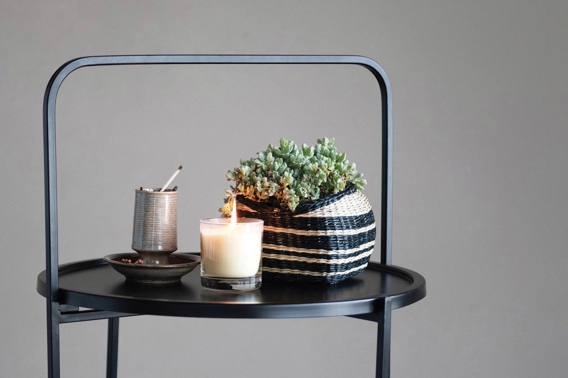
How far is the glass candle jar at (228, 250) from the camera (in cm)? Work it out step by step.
Opposite edges: (230, 218), (230, 290)
Actual size ≈ 8.3 cm
Size in the image = 290 - 218 = 72 px
Focal length ≈ 1920 px
Distance from the camera = focal length × actual size / size in the image = 1920 × 8.3 / 72 = 221.3 cm
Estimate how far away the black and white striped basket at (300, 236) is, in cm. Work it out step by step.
Opposite edges: (240, 216), (374, 217)
Actual size ≈ 15.9 cm
Size in the image = √((374 - 240)² + (217 - 216)²) = 134 px
Distance from the camera = focal length × actual size / size in the image = 1920 × 15.9 / 134 = 227.8 cm
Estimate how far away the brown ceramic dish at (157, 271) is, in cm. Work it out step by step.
Opposite edges: (103, 259), (200, 259)
Actual size ≈ 11.5 cm
Size in the image = 200 - 103 = 97 px
Distance from the camera = focal length × actual size / size in the image = 1920 × 11.5 / 97 = 227.6 cm
